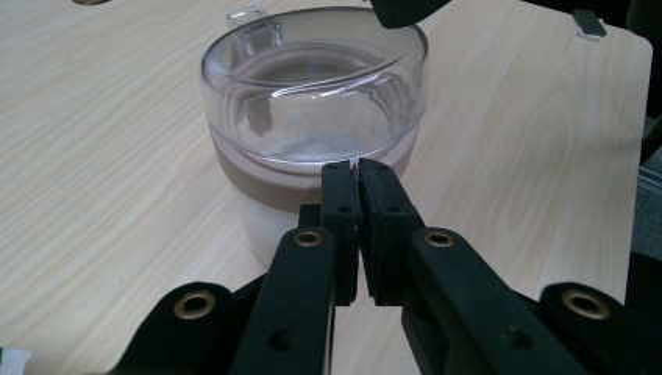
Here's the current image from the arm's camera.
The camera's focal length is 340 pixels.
**Question:** How far from the camera would you say the spot at pixel column 629, row 47 is? No need to be exact.
**Answer:** approx. 32 centimetres

**Question:** The spot at pixel column 75, row 53 is how far from the camera? No need to be exact.
**Answer:** approx. 30 centimetres

**Question:** How do the spot at pixel column 564, row 278 and the spot at pixel column 106, row 360 compare, which is closer to the camera?
**Answer:** the spot at pixel column 106, row 360

